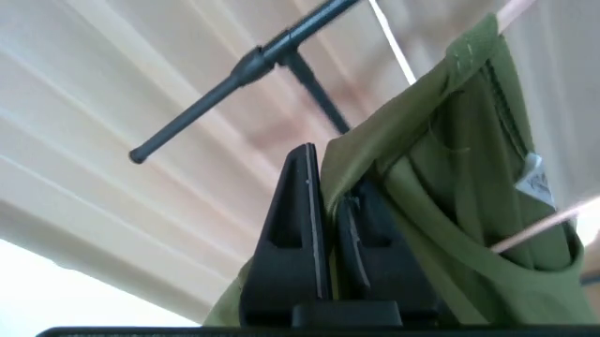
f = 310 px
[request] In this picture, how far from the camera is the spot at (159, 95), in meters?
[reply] approximately 0.690 meters
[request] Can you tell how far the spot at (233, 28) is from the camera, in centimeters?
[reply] approximately 57.0 centimeters
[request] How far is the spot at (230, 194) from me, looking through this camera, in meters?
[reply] approximately 0.918 meters
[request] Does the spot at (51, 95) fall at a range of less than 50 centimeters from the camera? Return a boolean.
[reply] false
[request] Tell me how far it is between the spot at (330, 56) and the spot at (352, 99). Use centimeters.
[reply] approximately 11.6 centimeters
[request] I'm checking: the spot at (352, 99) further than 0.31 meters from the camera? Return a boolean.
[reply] true
